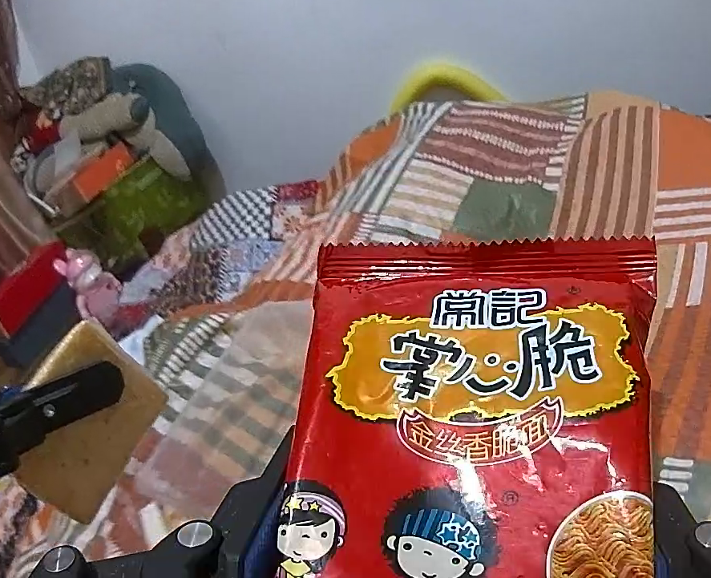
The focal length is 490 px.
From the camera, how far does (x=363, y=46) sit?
56.85 inches

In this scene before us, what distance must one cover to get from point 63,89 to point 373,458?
2142mm

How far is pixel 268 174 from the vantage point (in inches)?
72.15

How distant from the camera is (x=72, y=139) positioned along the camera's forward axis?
154.2 cm

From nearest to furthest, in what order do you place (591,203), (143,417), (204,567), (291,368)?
(204,567), (143,417), (291,368), (591,203)

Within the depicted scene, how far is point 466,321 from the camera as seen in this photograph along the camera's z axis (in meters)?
0.107

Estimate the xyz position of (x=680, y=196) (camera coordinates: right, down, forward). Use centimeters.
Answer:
(35.5, -11.0, 45.8)

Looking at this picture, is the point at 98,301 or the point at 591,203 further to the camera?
the point at 98,301

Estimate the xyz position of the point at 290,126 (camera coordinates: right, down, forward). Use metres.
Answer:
(-0.244, -0.571, 1.685)

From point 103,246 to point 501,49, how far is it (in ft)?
4.756

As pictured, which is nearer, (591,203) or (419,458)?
(419,458)

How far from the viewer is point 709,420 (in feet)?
0.678

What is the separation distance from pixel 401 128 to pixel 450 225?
286 millimetres

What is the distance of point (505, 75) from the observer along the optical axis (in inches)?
54.30

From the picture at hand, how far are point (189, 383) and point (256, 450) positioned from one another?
11.1 cm

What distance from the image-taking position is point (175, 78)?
1673mm

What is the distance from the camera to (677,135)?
1.688 feet

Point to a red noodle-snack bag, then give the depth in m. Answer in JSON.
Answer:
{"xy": [477, 450], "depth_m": 0.087}
